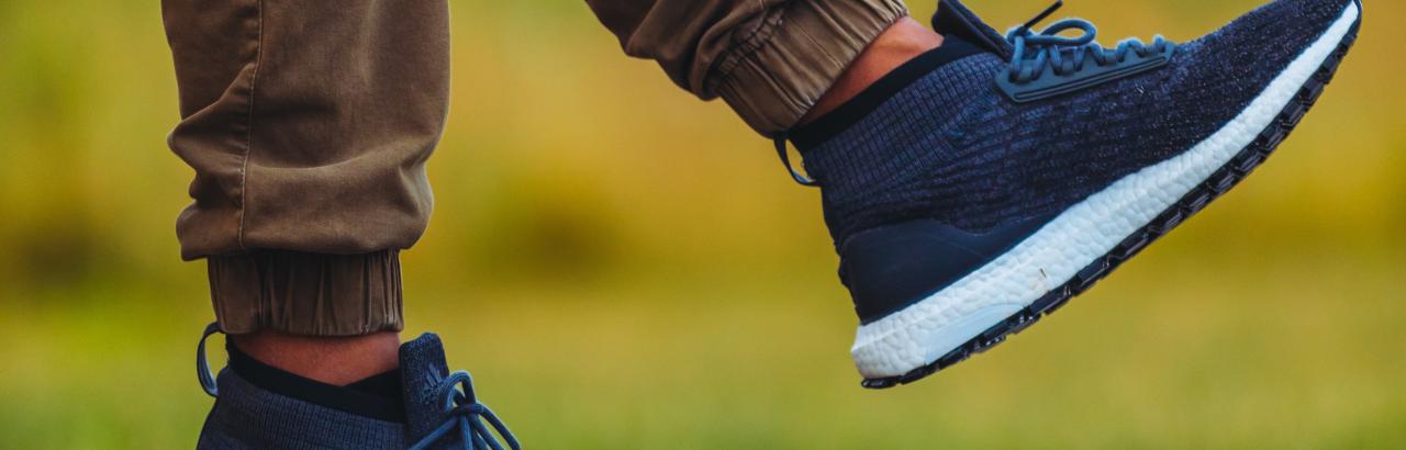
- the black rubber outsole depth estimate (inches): 39.1
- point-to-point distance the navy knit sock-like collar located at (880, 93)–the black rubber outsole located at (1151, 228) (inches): 5.9
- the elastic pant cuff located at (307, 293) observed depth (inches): 36.9
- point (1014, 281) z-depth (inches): 38.9
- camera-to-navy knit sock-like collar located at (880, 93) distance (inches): 39.6
